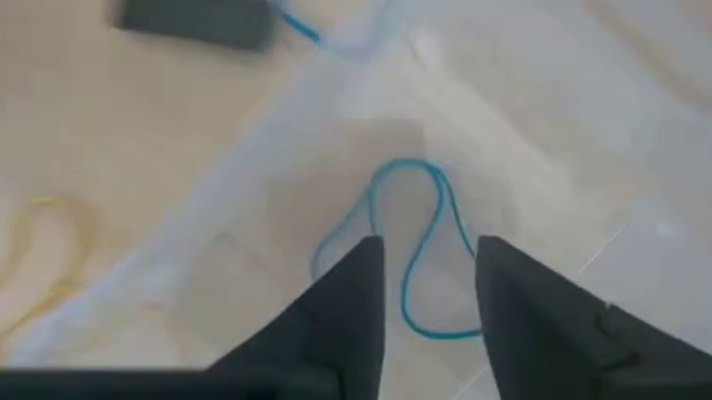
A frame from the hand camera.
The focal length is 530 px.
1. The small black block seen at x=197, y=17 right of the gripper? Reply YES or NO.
NO
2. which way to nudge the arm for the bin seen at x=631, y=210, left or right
right
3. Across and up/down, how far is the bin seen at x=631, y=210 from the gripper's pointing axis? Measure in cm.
right 9.7 cm, down 3.3 cm
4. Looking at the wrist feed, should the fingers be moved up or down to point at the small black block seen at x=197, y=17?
up
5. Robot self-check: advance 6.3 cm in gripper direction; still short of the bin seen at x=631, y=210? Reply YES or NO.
YES
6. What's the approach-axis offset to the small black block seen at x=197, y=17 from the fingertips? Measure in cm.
approx. 12.3 cm
